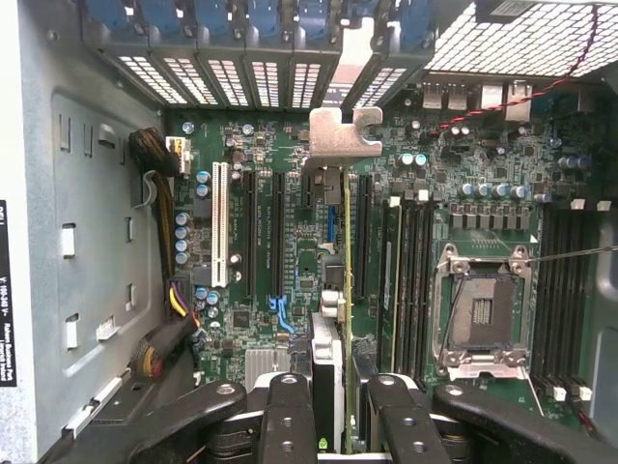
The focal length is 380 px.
the open processor socket span across = 7.6 centimeters
sensor-to-green motherboard distance = 27.9 centimeters
lens-to-open processor socket distance = 28.9 centimeters
